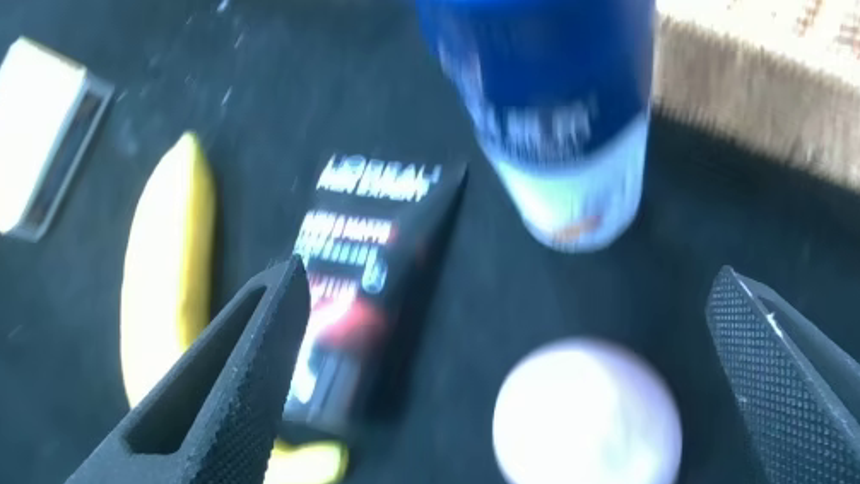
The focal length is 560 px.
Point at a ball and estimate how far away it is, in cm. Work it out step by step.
Position in the image: (587, 436)
Edges: (493, 438), (681, 438)
Span in pixels = 681 - 493 = 188 px
Actual span ~ 6.7 cm
Distance from the camera = focal length * actual span / span in pixels = 560 * 6.7 / 188 = 20.0 cm
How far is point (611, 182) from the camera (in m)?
0.16
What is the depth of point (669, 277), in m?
0.23
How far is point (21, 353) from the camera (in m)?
0.32
